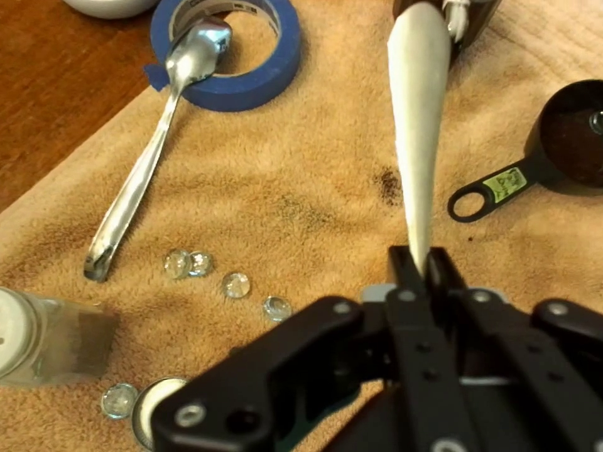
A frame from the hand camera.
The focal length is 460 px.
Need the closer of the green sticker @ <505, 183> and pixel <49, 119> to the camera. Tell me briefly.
The green sticker @ <505, 183> is closer.
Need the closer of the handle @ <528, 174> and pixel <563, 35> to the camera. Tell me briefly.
The handle @ <528, 174> is closer.
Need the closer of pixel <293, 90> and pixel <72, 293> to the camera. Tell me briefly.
Pixel <72, 293> is closer.
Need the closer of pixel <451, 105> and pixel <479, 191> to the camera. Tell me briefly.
Pixel <479, 191> is closer.
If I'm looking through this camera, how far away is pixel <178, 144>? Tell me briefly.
0.342 meters, roughly.
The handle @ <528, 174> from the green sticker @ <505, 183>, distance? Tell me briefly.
approx 0.017 meters
